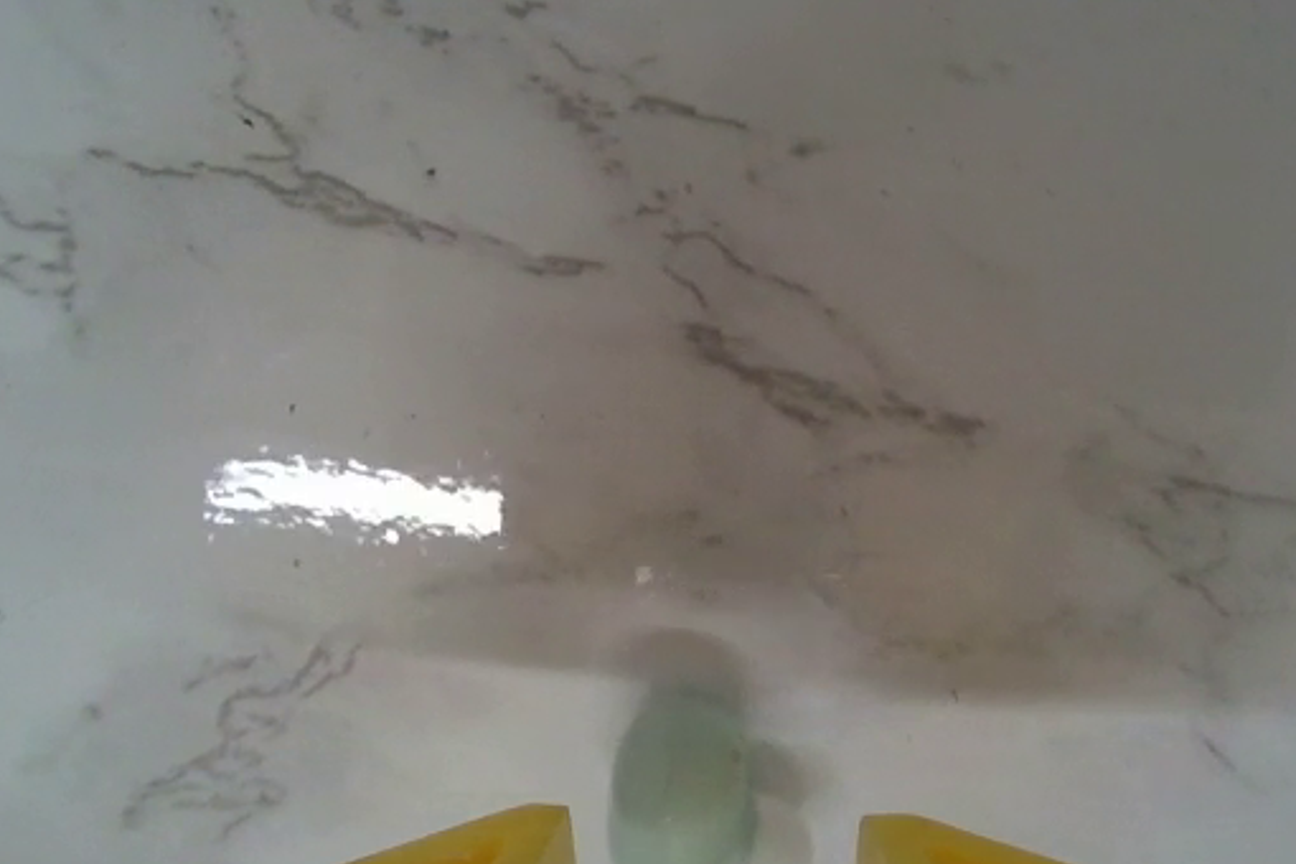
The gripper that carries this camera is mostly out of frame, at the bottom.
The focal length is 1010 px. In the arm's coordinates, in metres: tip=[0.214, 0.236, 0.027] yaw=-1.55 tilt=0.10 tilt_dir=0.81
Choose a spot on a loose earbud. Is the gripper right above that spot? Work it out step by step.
Loose earbud: pixel (679, 794)
Where the gripper would land: (724, 772)
Error right in the image ~ -0.005 m
Error up in the image ~ -0.002 m
Image right, in the arm's axes = (cos(yaw), sin(yaw)) = (cos(-1.55), sin(-1.55)) = (0.021, -1.000)
Image up, in the arm's axes = (-sin(yaw), cos(yaw)) = (1.000, 0.021)
Move = error right * image right + error up * image up = -0.005 * (0.021, -1.000) + (-0.002) * (1.000, 0.021) = (-0.002, 0.005) m
Goal = tip + move = (0.214, 0.236) + (-0.002, 0.005) = (0.212, 0.241) m
Length of the move = sqrt((-0.002)**2 + 0.005**2) = 0.005 m
Lined up (within 0.02 m)? 0.005 < 0.02, so yes
